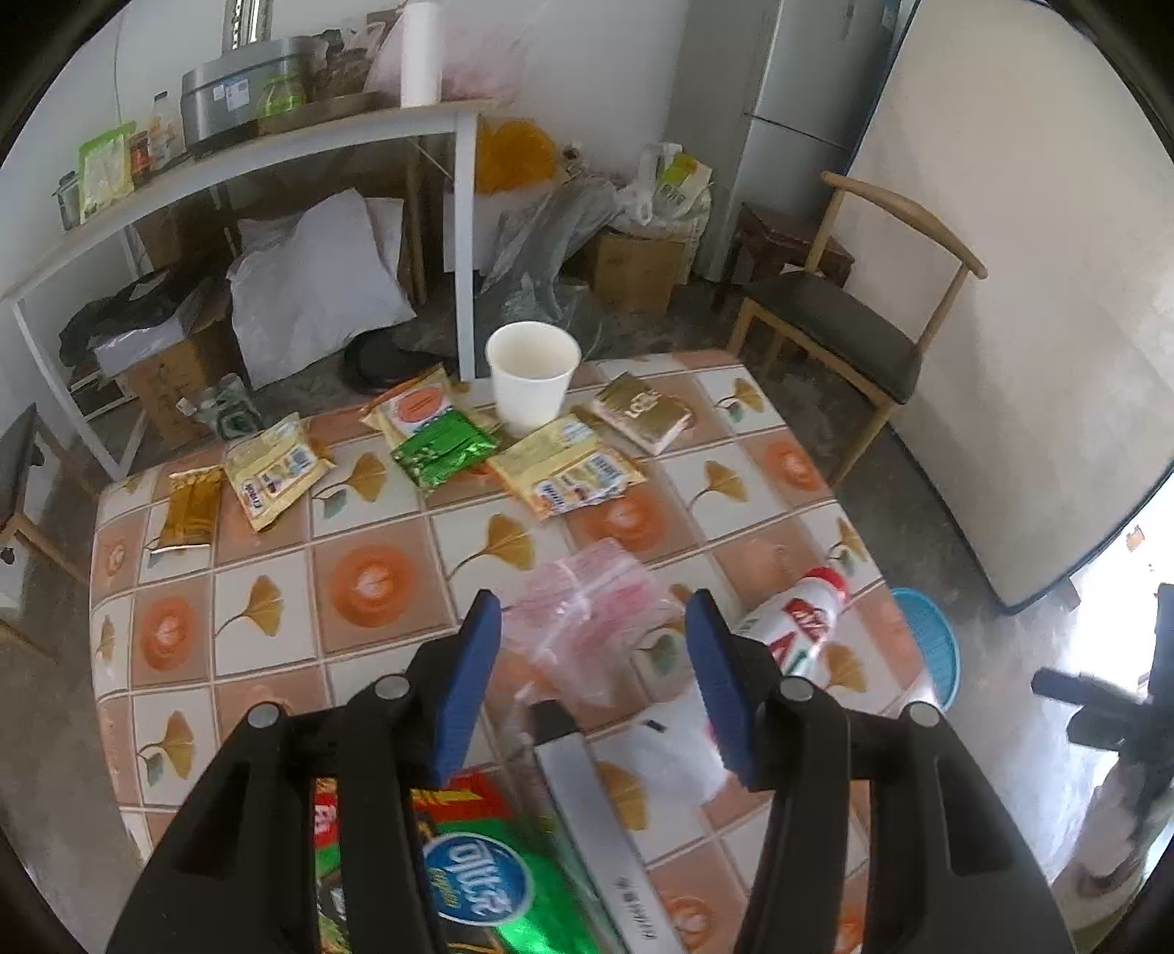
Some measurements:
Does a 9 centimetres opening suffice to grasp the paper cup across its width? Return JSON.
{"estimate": true}
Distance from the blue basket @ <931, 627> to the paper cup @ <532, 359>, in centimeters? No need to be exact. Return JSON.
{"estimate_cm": 82}
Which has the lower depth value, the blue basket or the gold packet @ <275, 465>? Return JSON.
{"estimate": "gold packet"}
